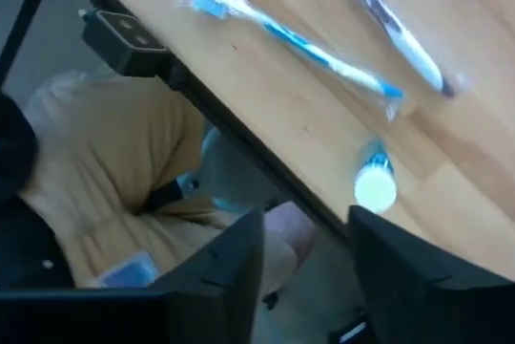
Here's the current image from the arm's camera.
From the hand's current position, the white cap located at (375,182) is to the right.
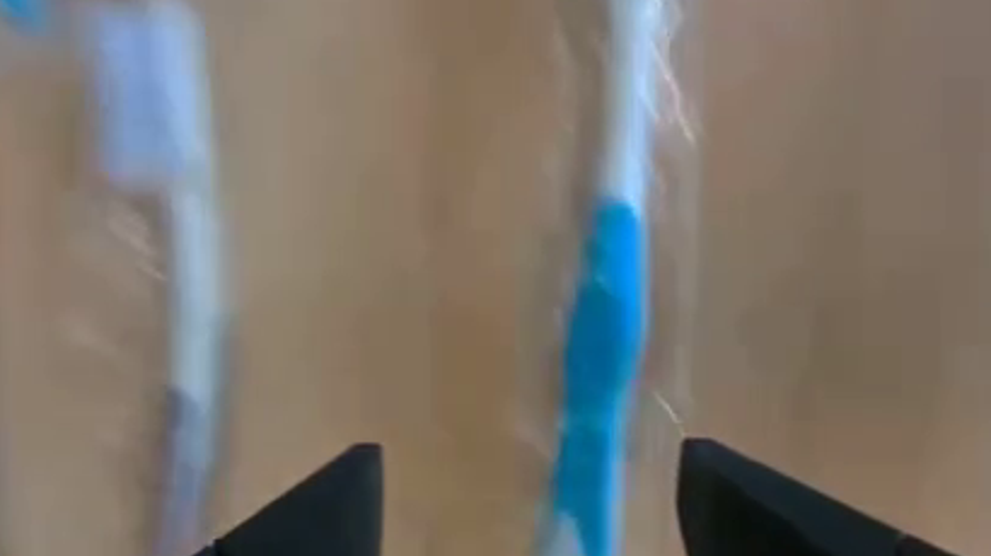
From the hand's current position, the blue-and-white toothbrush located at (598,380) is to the right.
